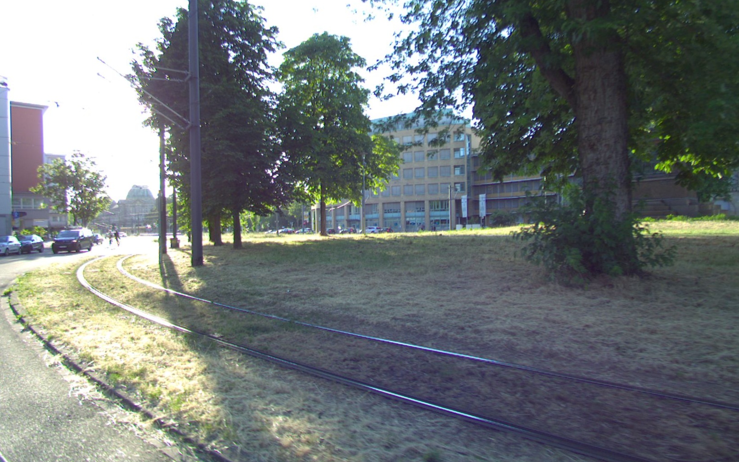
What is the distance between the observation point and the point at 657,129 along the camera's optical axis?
942 centimetres

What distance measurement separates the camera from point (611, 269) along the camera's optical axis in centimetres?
772

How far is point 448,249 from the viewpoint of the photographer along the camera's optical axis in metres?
16.5

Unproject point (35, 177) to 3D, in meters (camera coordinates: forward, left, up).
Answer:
(72.35, 55.59, 8.71)

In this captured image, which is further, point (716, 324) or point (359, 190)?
point (359, 190)

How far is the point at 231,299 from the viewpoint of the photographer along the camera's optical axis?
32.7ft

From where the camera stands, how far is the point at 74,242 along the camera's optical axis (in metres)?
36.5

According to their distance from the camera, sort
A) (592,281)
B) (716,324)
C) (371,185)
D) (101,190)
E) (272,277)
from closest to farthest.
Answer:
(716,324)
(592,281)
(272,277)
(371,185)
(101,190)

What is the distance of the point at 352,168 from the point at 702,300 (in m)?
26.2

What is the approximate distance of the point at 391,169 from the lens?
36.6 metres

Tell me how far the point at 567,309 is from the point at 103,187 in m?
75.0

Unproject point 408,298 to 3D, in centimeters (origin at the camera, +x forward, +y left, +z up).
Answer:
(835, -72, -120)

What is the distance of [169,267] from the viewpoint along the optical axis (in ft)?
56.5

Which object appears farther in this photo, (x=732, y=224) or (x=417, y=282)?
(x=732, y=224)

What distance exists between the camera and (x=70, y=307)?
8993 millimetres

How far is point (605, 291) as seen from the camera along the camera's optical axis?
7.58m

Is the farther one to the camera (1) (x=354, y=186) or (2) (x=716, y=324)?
(1) (x=354, y=186)

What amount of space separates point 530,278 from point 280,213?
15253 millimetres

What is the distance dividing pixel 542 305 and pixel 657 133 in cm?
506

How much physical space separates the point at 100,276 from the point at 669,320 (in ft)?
56.0

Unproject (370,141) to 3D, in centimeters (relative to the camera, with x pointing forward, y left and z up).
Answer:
(3379, -3, 648)

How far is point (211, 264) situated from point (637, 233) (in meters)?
14.1

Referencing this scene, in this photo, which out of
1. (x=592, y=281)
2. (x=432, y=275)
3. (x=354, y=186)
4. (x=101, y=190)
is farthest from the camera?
(x=101, y=190)
